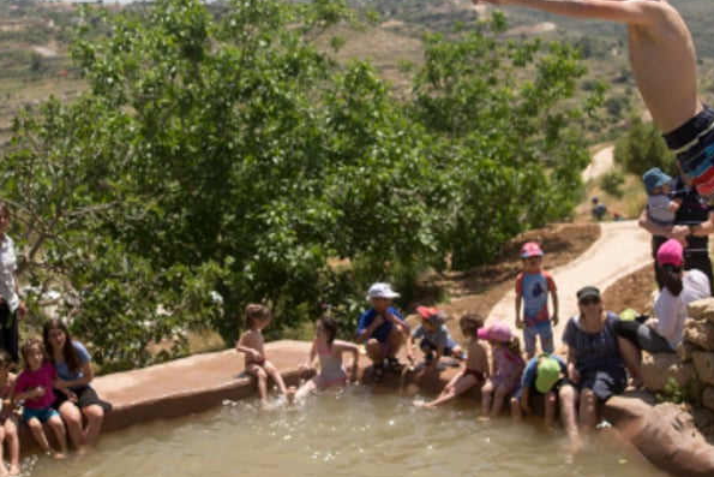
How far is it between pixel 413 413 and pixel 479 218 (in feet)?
31.8

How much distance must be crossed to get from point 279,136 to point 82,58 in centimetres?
338

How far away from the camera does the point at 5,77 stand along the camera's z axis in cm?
6857

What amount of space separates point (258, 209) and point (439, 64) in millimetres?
7343

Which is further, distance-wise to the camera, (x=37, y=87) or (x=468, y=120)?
(x=37, y=87)

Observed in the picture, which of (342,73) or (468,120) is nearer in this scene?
(342,73)

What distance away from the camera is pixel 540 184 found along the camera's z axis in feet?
61.2

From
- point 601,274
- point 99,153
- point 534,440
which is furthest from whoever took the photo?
point 601,274

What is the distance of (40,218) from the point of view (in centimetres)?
1116

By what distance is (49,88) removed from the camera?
5926 cm

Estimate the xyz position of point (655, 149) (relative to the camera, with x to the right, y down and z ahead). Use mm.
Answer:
(8619, -2579, 27765)

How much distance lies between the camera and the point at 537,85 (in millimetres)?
19732

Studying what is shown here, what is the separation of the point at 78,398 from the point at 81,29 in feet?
27.6

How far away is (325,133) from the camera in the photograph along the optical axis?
14.1 meters

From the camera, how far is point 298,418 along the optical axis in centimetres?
857

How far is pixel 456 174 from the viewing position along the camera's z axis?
48.3 ft

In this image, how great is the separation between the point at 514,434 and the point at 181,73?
848cm

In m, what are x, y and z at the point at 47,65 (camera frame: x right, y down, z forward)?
(-24.24, -13.54, 73.50)

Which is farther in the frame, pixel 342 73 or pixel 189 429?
pixel 342 73

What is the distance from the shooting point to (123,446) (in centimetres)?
813

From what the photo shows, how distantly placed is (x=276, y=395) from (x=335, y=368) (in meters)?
0.63

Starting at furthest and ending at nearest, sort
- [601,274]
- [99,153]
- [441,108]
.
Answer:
[441,108] > [601,274] > [99,153]

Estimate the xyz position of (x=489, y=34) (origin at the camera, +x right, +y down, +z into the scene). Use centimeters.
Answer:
(278, -431, 2007)
